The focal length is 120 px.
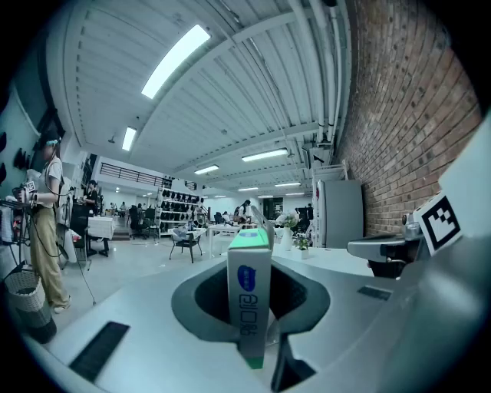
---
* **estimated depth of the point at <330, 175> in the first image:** 198cm.
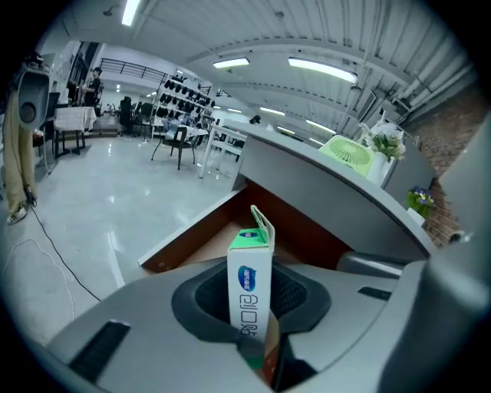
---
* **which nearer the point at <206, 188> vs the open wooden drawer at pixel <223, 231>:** The open wooden drawer at pixel <223, 231>.
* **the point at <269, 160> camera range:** 20cm.
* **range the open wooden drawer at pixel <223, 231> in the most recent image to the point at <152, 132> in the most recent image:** 414cm.
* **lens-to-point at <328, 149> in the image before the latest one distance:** 226cm.
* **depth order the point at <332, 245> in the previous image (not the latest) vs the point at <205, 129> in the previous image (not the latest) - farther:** The point at <205, 129> in the previous image (not the latest).
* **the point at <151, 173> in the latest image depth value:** 124cm.
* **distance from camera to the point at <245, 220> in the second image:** 34cm.
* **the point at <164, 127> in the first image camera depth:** 207cm.
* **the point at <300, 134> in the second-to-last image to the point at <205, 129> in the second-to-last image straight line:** 206cm.
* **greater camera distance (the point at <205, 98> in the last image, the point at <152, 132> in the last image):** The point at <205, 98> in the last image.
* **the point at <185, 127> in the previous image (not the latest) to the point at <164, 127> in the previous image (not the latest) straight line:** 51cm.
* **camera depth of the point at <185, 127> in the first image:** 216cm.
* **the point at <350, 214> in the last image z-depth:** 14cm.
